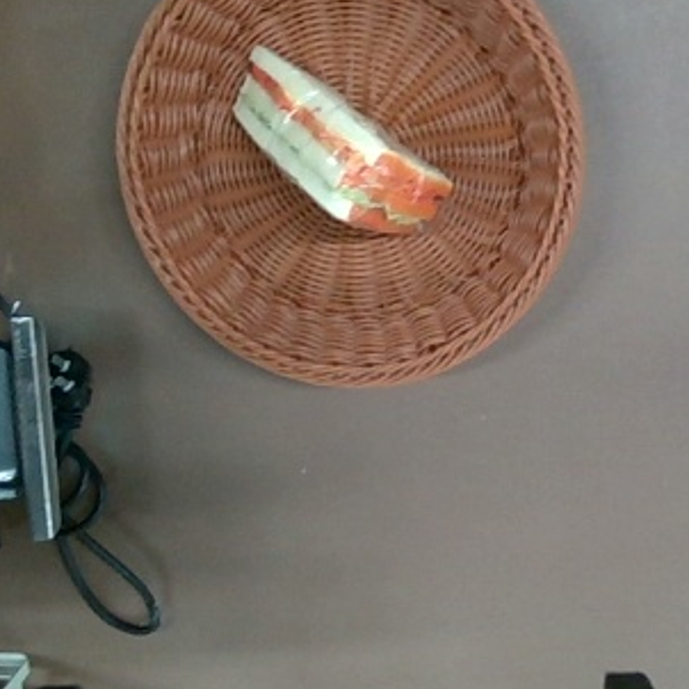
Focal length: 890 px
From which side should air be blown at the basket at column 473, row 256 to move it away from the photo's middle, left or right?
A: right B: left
B

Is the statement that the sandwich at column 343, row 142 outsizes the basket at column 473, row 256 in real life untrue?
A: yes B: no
A

